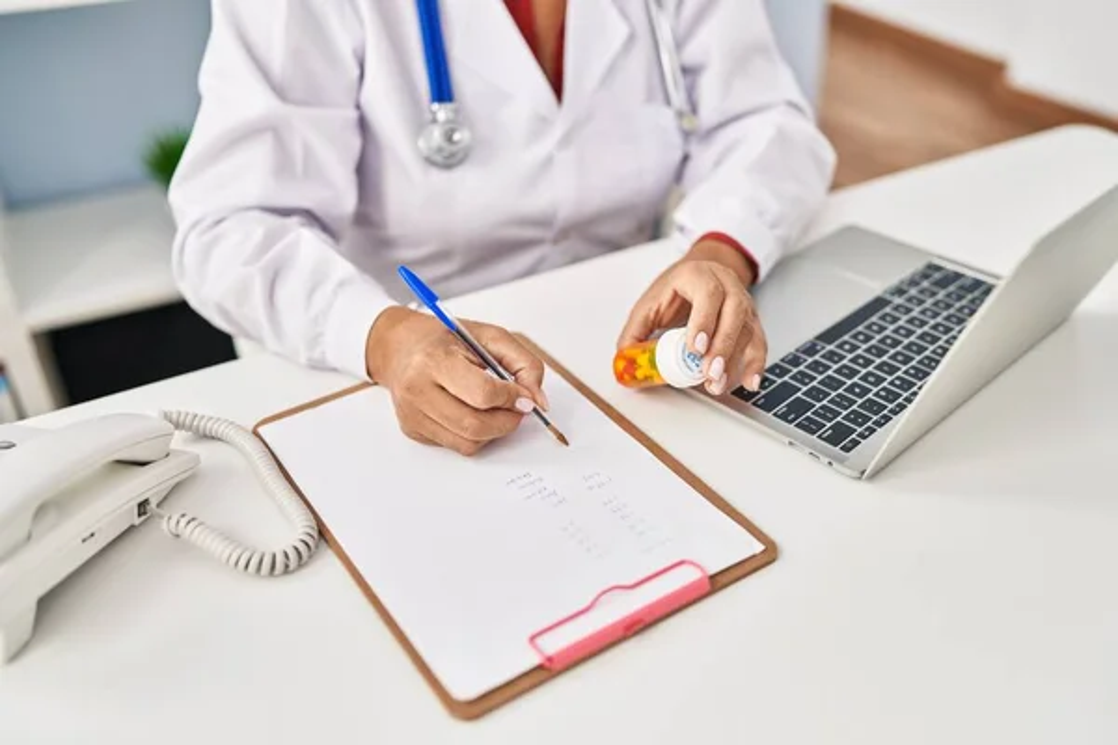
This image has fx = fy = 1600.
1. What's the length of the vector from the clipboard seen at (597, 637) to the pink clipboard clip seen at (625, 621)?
1.8cm
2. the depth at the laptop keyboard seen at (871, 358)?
109.0cm
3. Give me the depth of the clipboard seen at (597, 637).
85.5cm
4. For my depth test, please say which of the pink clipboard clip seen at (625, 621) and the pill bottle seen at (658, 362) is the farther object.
the pill bottle
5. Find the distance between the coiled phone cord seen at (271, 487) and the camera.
96.3cm
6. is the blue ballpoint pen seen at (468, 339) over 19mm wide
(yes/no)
no
